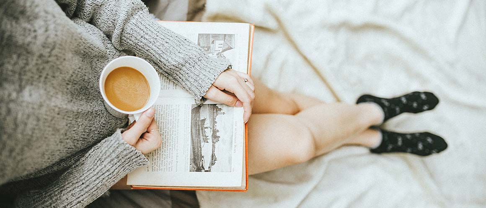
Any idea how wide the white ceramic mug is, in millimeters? 94 mm
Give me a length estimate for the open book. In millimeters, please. 288 mm
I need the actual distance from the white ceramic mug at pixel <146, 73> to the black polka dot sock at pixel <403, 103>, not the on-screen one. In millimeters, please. 635 mm
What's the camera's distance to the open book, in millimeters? 677 mm
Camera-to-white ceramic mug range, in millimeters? 613 mm
